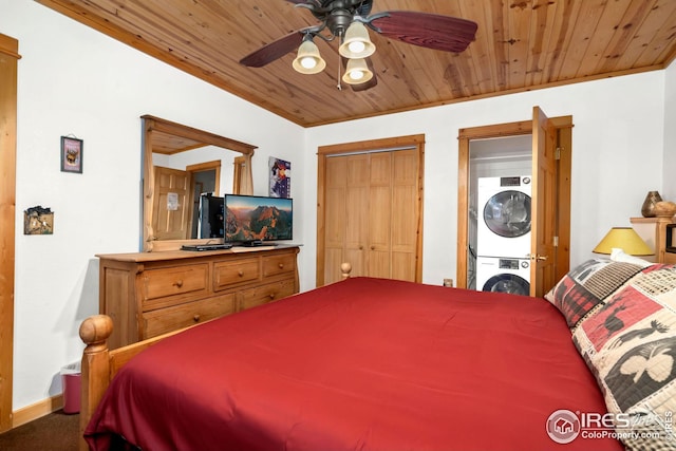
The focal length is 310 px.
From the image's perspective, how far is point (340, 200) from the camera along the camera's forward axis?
13.5 feet

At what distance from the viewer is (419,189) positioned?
3529 millimetres

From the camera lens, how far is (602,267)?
1.34 meters

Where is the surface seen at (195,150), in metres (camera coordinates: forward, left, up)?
(2.81, 1.28, 0.68)

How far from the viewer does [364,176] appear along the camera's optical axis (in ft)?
13.0

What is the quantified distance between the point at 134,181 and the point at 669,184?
413 centimetres

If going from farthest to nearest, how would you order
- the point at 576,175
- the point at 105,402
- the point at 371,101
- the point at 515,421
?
the point at 371,101, the point at 576,175, the point at 105,402, the point at 515,421

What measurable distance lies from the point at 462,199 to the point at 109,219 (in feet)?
10.2

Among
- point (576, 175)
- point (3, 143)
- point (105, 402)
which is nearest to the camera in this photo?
point (105, 402)

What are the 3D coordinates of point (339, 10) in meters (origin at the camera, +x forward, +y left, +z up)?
(1.40, -0.01, 0.97)

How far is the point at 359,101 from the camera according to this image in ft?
11.3

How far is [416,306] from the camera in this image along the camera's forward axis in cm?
162

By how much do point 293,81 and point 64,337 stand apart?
104 inches

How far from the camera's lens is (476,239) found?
13.6ft

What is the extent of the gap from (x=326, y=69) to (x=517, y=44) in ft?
4.87

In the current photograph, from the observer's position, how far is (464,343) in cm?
113

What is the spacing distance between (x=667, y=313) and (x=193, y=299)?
7.97ft

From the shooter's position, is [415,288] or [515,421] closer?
[515,421]

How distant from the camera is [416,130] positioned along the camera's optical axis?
11.7 ft

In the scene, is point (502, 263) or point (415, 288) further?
point (502, 263)

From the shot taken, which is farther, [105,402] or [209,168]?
[209,168]

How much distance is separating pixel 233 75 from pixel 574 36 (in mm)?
2703

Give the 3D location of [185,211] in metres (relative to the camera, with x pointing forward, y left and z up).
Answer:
(2.70, 1.32, 0.12)
